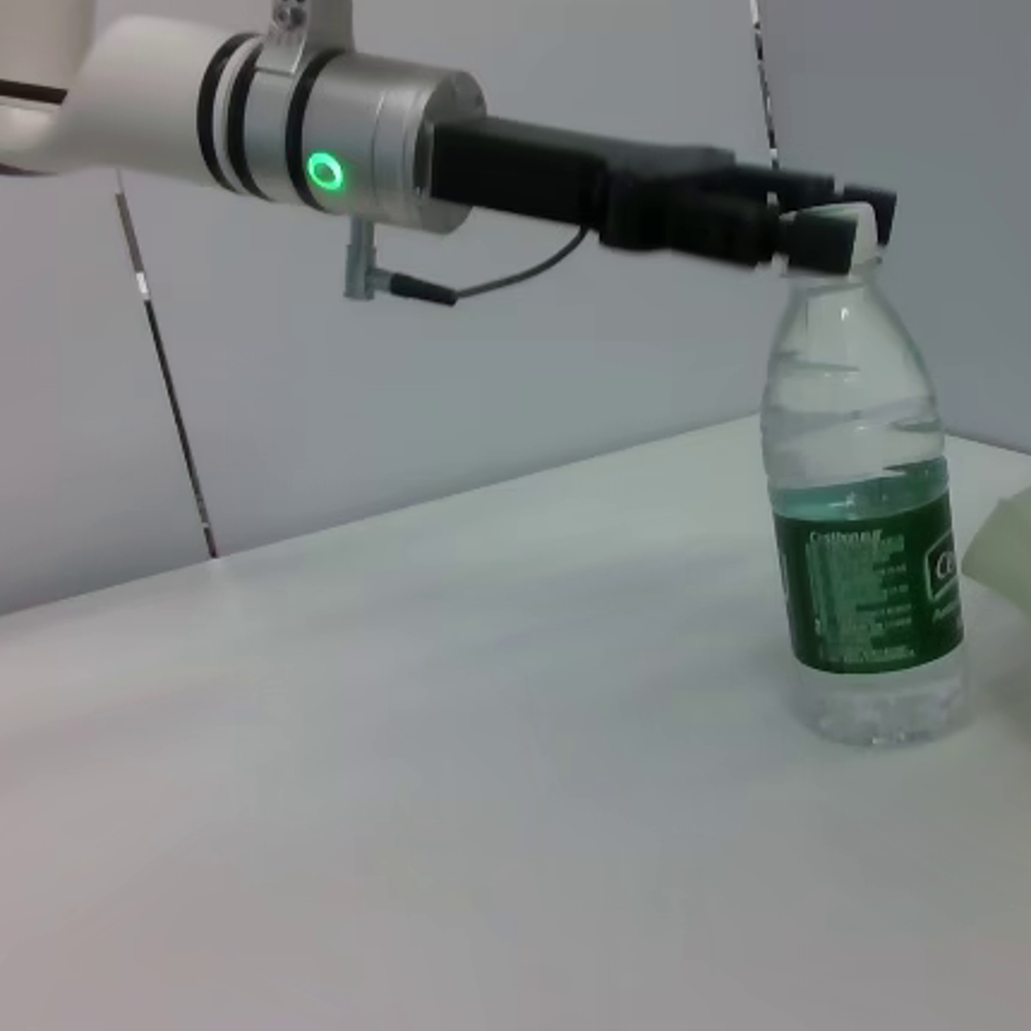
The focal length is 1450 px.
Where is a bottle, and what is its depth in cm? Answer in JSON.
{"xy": [849, 406], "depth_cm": 45.2}
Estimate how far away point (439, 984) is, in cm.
39.2
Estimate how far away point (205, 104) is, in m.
0.487
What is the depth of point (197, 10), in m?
0.789
